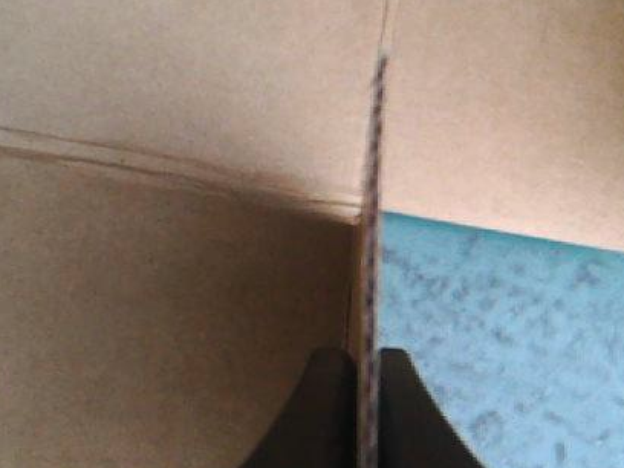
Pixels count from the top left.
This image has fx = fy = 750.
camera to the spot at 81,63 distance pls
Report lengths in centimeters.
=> I'd estimate 16.2 cm.
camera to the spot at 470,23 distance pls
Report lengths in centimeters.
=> I'd estimate 19.2 cm.
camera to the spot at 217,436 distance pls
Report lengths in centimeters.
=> I'd estimate 17.3 cm.
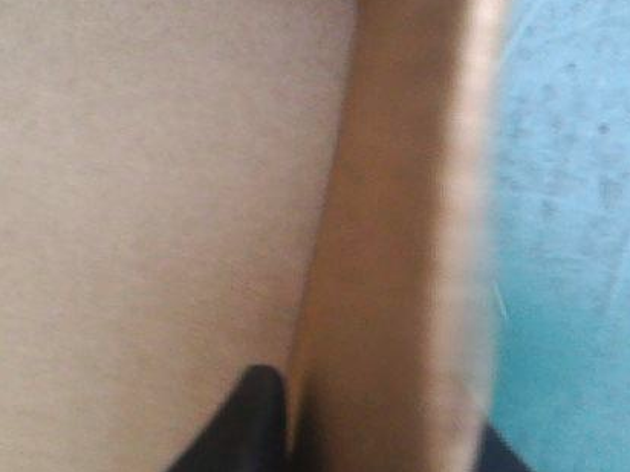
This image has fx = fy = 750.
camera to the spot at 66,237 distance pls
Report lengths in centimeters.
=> I'd estimate 16.9 cm.
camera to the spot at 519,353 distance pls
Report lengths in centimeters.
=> I'd estimate 16.2 cm.
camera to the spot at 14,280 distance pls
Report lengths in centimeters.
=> I'd estimate 17.1 cm.
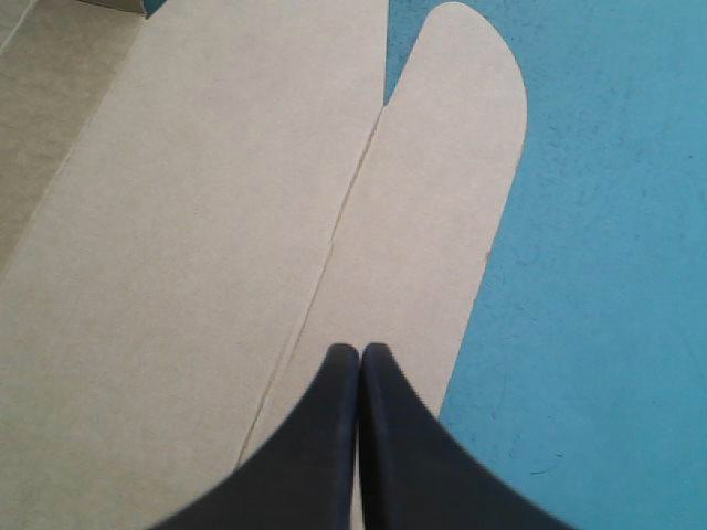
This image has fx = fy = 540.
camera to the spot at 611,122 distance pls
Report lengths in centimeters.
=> I'd estimate 37.9 cm.
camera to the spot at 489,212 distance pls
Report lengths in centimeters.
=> I'd estimate 36.1 cm.
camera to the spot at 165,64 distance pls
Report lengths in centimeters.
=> I'd estimate 38.9 cm.
